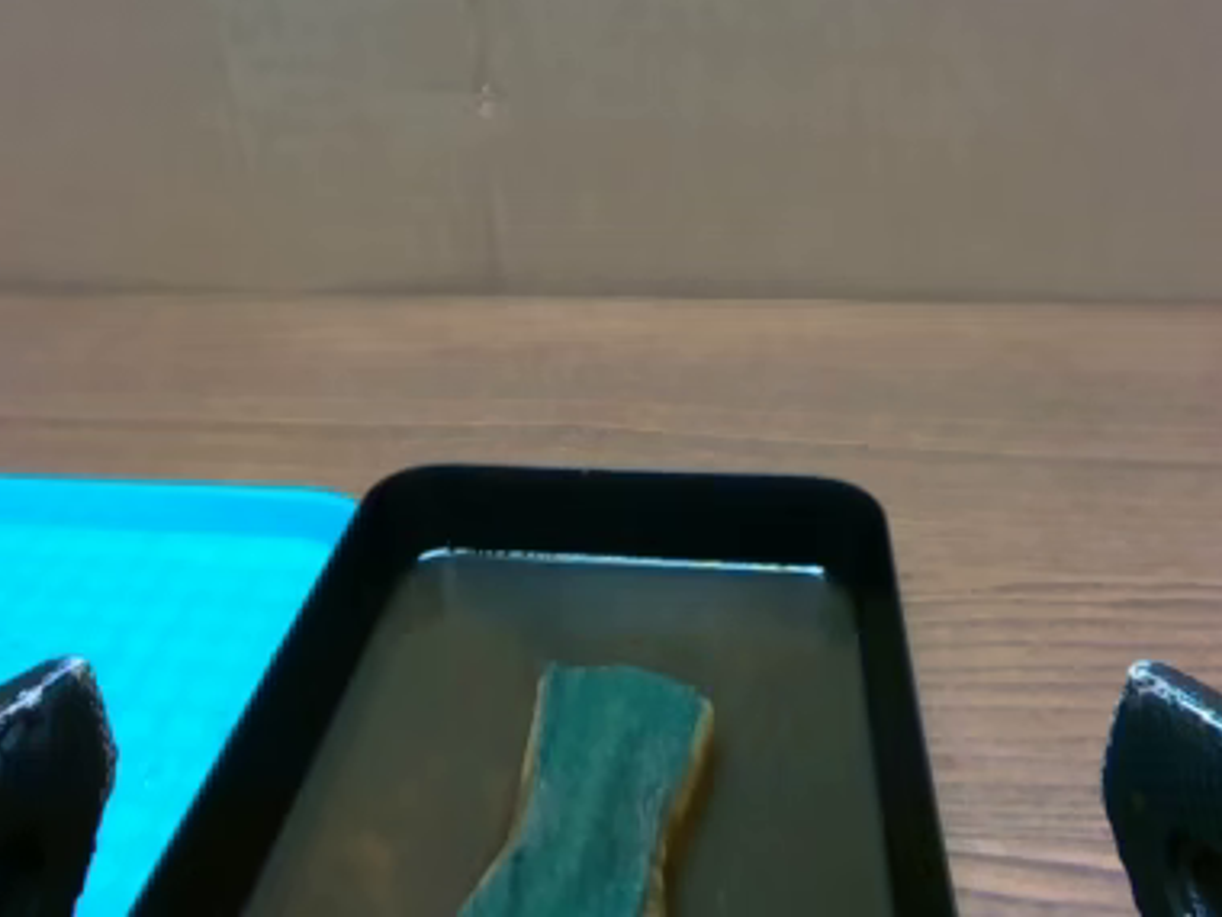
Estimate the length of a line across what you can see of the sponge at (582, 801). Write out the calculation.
Physical size ≈ 4.0 cm
Opposite edges: (527, 784), (678, 831)
Size in the image = sqrt((678 - 527)^2 + (831 - 784)^2) = 158 px
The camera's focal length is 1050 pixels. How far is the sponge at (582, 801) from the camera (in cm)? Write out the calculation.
Distance from the camera = focal length * physical size / size in the image = 1050 * 4.0 / 158 = 26.6 cm
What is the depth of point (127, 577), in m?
0.405
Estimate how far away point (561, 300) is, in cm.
63.6
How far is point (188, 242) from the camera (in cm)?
66.9
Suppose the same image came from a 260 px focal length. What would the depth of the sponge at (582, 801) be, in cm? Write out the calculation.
Distance from the camera = focal length * physical size / size in the image = 260 * 4.0 / 158 = 6.6 cm
